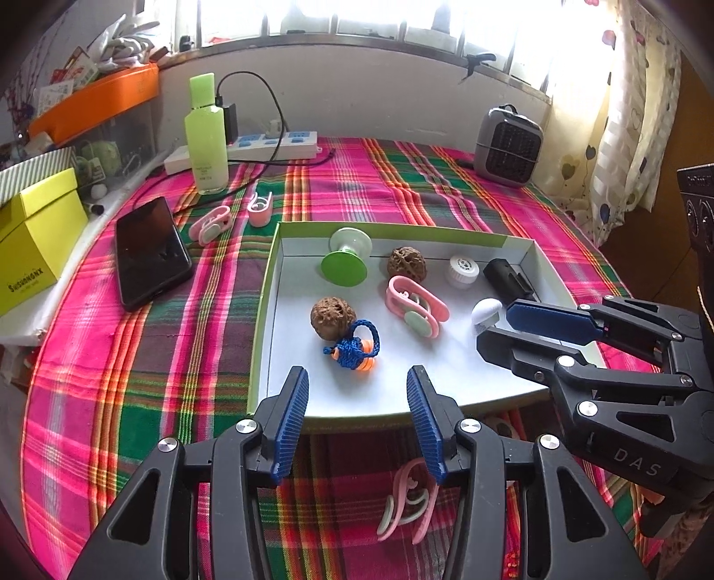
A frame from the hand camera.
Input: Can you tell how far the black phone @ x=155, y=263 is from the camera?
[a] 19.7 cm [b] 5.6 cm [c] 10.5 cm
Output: [a] 19.7 cm
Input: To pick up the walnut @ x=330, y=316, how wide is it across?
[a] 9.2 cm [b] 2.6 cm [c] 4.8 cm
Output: [b] 2.6 cm
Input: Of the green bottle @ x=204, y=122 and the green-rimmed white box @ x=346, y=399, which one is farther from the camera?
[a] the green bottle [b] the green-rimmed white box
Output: [a] the green bottle
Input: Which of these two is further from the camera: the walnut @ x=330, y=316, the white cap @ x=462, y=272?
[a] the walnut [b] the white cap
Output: [b] the white cap
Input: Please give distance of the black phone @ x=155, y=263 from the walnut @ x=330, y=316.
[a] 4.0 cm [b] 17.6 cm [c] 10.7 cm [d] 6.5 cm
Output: [b] 17.6 cm
